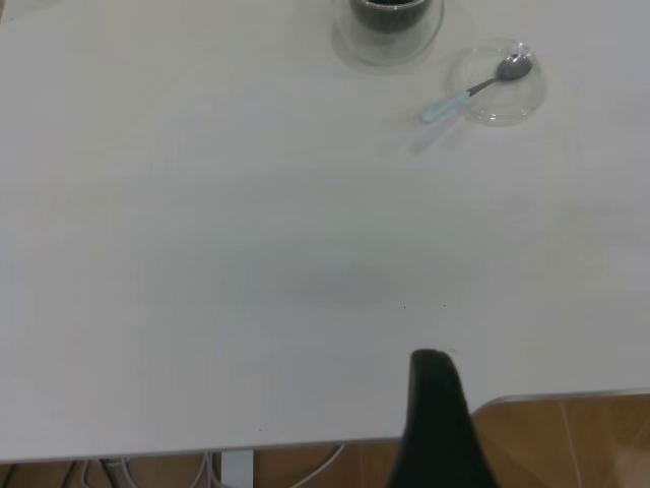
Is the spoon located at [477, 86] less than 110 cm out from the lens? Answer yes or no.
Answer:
yes
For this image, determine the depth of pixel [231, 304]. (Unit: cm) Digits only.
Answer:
48.9
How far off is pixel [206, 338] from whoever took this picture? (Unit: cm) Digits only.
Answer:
47.8
